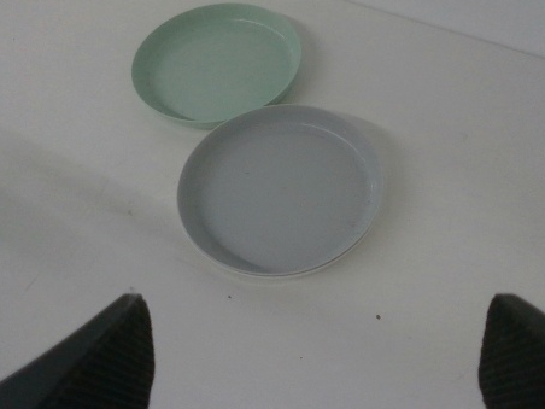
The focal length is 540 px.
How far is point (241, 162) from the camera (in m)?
0.53
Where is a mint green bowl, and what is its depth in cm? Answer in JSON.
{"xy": [217, 59], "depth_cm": 60.8}
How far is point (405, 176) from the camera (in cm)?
50.6
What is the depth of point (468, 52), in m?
0.58
